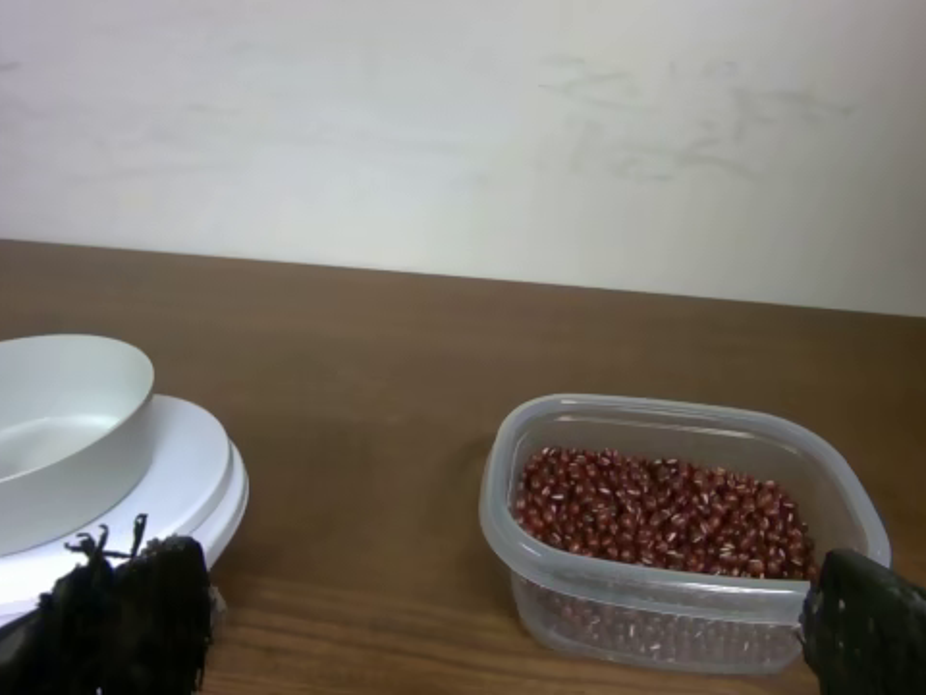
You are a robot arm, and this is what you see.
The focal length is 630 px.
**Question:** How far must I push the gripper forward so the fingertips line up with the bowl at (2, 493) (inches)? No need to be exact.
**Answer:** 4

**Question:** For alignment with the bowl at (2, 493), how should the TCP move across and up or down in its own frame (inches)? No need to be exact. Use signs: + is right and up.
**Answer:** -8, -3

